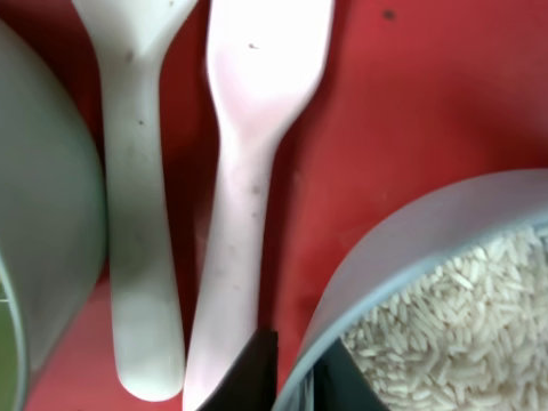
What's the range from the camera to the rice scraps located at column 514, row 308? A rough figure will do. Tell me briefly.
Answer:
Its depth is about 9 centimetres.
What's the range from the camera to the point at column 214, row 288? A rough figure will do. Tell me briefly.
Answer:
Its depth is about 10 centimetres.
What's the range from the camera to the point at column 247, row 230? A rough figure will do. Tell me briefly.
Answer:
Its depth is about 9 centimetres.
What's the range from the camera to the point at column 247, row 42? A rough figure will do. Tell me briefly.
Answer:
Its depth is about 8 centimetres.
